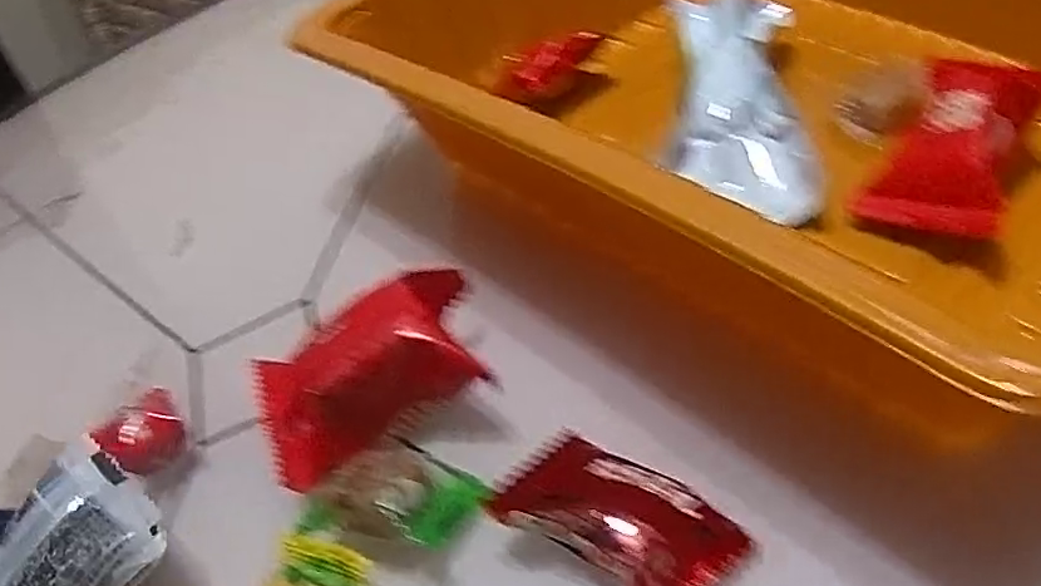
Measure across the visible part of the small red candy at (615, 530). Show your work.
Real span ≈ 2.5 cm
Edge pixels: (592, 562), (659, 473)
Span in pixels = √((659 − 592)² + (562 − 473)²) = 111 px
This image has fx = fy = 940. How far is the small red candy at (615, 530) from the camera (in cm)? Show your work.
Distance = focal length × real span ÷ span in pixels = 940 × 2.5 ÷ 111 = 21.2 cm
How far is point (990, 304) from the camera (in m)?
0.234
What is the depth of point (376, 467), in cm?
23.0
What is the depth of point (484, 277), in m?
0.292
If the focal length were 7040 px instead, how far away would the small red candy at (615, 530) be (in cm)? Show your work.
Distance = focal length × real span ÷ span in pixels = 7040 × 2.5 ÷ 111 = 158.6 cm
